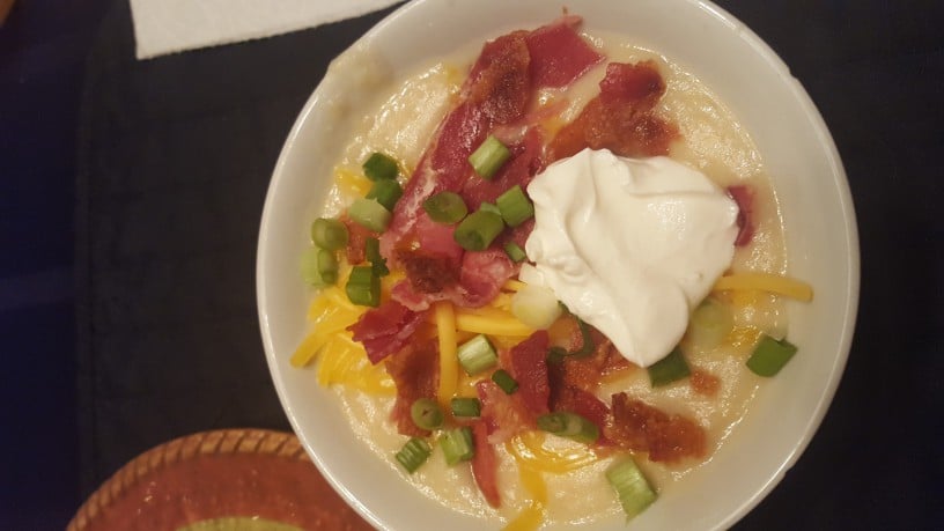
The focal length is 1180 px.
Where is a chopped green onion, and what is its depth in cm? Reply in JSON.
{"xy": [631, 487], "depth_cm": 24.4}
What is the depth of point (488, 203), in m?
0.250
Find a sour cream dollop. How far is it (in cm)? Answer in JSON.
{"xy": [631, 244], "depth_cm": 23.6}
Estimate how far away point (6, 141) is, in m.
0.321
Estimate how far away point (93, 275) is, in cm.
31.3
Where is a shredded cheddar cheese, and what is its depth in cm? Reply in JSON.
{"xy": [447, 351], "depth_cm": 24.8}
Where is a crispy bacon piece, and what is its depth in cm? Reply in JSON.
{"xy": [489, 113], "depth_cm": 25.1}
